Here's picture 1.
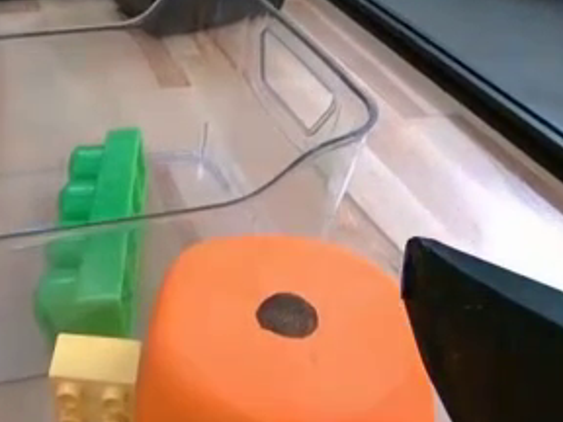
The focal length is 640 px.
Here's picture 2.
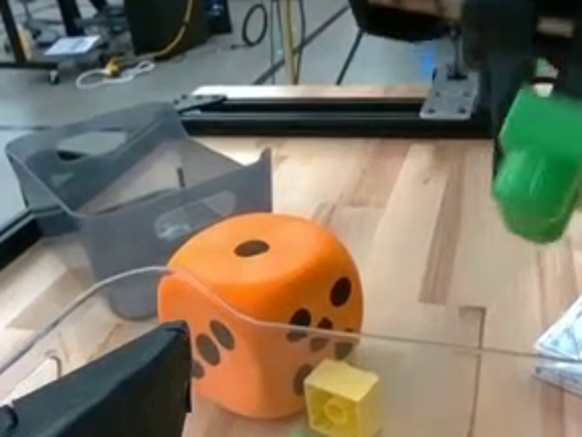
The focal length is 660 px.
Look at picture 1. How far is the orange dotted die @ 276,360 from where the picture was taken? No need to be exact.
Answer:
About 179 millimeters.
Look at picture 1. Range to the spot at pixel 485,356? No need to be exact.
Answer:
Approximately 94 millimeters.
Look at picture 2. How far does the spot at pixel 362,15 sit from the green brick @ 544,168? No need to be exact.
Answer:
128 millimeters
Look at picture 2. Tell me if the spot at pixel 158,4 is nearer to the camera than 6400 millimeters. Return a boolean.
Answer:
True
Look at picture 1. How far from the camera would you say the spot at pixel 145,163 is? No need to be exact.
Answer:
I'd estimate 381 millimeters.
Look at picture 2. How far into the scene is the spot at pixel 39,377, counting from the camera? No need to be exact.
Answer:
Roughly 396 millimeters from the viewpoint.
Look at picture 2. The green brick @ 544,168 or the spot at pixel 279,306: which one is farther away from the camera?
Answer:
The spot at pixel 279,306 is the more distant one.
